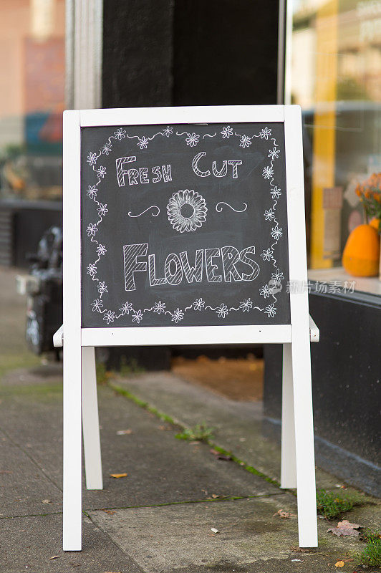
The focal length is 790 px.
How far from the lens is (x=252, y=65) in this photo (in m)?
6.46

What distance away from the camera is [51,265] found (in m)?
6.61

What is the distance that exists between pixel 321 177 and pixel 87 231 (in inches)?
103

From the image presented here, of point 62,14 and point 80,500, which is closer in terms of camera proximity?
point 80,500

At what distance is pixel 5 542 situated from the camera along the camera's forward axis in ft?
11.6

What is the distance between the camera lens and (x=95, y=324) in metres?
3.46

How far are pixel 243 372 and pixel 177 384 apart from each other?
0.80 metres

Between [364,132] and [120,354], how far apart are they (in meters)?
2.59

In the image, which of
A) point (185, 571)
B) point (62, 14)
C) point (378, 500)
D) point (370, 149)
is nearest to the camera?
point (185, 571)

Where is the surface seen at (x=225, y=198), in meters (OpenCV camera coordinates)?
(0.15, -0.39, 3.53)

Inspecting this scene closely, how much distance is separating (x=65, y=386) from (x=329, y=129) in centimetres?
318

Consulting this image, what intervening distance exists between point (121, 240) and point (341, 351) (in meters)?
1.51

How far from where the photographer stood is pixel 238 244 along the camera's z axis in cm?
352

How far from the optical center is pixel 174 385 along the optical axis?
626 centimetres

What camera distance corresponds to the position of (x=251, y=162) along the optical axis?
3.53 metres

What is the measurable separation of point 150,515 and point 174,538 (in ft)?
0.99

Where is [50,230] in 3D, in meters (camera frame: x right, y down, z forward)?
(-1.22, -0.49, 6.93)

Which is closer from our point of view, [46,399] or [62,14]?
[46,399]

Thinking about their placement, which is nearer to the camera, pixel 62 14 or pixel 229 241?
pixel 229 241

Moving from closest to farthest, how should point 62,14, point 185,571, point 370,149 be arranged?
point 185,571, point 370,149, point 62,14

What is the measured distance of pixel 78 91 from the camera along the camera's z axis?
261 inches

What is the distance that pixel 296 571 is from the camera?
3.30m

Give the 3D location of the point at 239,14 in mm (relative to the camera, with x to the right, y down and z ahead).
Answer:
(391, -2165, 6328)
